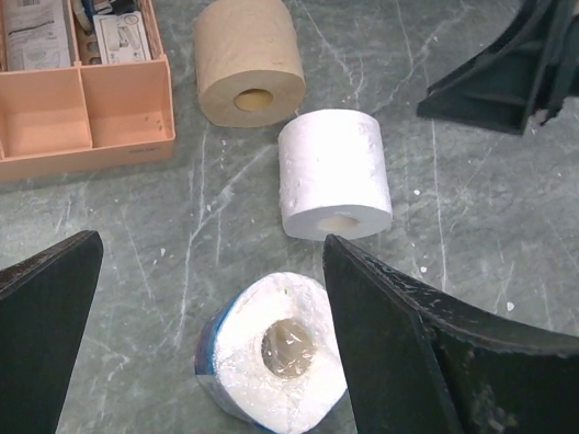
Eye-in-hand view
In image terms, which way, left or right, should the gripper shift to go from the white roll located at (335, 193) over to the tan-brown roll located at (247, 56)?
left
If the gripper visits the white roll located at (335, 193) and then comes home, is the homeward part of the trip rightward as seen from the wrist camera?
no
